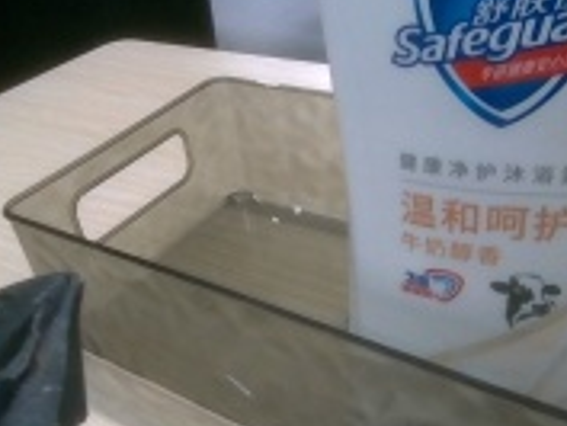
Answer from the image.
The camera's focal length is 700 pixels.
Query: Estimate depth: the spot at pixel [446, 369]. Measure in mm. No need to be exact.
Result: 191mm.
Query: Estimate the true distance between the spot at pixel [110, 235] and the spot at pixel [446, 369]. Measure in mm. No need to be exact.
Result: 219mm.
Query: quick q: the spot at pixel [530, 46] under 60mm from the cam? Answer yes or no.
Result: No.
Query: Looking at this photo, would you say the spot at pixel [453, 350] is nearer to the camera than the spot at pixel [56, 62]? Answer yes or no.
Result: Yes.
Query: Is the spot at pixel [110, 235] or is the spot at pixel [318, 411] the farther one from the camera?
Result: The spot at pixel [110, 235].
